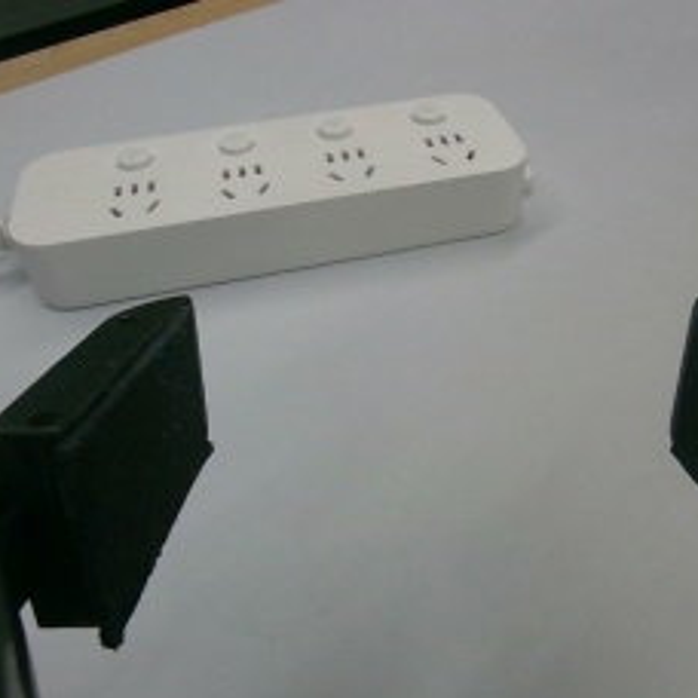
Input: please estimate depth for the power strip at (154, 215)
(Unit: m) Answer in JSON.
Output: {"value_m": 0.249}
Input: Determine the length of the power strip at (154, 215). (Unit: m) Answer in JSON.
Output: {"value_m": 0.201}
